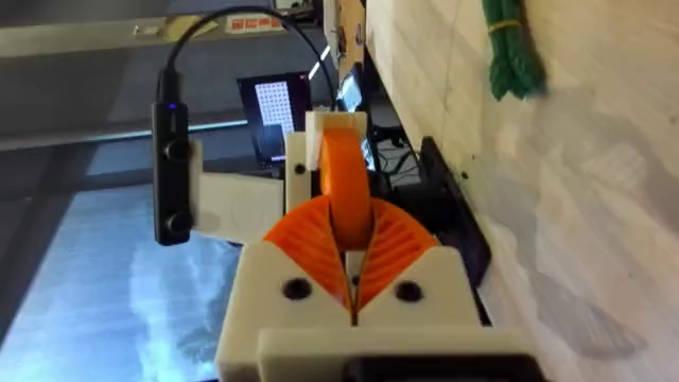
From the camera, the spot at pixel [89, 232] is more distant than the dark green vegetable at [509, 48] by 2.37 meters.
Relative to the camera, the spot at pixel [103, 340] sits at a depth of 2.22 meters.
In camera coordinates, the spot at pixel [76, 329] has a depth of 2.25 meters.
